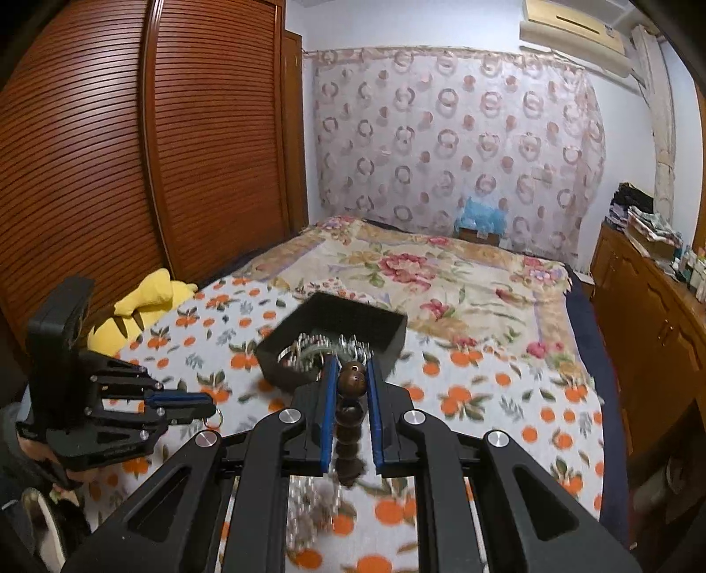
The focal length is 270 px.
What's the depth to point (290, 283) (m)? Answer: Estimated at 0.993 m.
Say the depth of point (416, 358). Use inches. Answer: About 12.9 in.
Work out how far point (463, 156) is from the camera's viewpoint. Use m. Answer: Approximately 1.658 m.
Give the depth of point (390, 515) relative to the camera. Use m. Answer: Close to 0.174 m.
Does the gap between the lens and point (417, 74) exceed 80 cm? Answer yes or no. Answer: yes
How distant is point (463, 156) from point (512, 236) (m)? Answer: Somewhere around 0.694 m.
